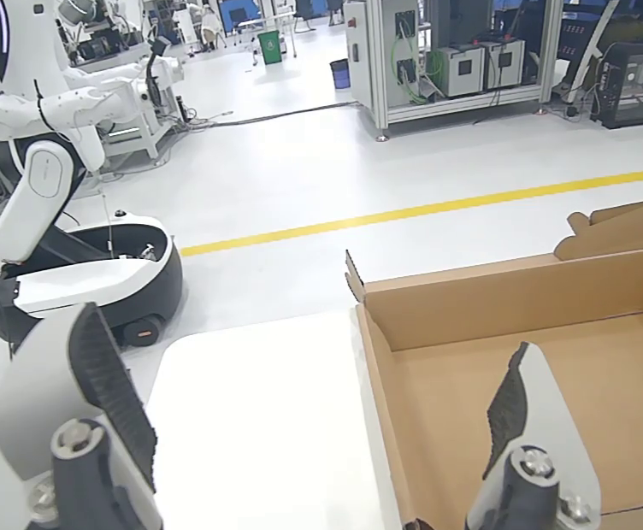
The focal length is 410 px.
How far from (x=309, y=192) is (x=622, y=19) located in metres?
2.334

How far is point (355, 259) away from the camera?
187.7cm

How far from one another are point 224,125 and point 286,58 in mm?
3107

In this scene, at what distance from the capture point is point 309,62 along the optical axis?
576.9 cm

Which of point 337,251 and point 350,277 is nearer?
point 350,277

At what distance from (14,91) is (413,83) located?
2498 millimetres

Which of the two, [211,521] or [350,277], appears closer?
[211,521]

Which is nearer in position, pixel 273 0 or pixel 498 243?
pixel 498 243

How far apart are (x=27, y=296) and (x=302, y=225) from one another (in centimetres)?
130.6

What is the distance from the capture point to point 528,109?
10.187 ft

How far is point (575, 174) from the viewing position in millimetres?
2204

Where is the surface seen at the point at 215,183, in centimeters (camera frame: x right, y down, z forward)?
(-73.6, -56.0, 290.2)

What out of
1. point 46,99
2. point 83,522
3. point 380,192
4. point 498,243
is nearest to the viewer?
point 83,522

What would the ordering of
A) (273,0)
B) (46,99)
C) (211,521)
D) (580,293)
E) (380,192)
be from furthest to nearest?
(273,0) → (380,192) → (46,99) → (580,293) → (211,521)

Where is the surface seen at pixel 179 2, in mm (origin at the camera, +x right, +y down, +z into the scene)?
(-2211, -4075, 6750)

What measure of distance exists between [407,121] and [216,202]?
5.189ft

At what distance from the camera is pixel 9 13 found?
109.5cm

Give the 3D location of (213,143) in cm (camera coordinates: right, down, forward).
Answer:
(-94.0, -105.0, 368.1)

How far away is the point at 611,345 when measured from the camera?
375mm

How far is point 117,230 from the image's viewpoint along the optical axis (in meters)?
1.642

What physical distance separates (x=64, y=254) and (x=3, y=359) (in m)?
0.614

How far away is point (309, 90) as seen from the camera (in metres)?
4.666

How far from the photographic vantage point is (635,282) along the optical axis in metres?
0.397
